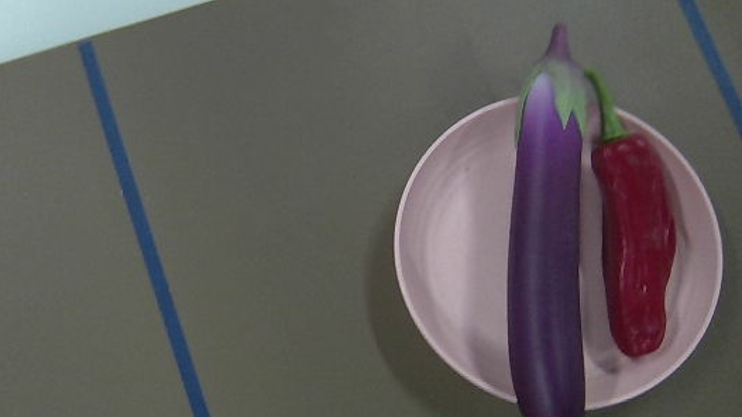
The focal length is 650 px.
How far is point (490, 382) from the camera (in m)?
0.396
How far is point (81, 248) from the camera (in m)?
0.421
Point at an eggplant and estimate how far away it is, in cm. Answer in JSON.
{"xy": [542, 259], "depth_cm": 37.1}
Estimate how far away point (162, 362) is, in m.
0.413
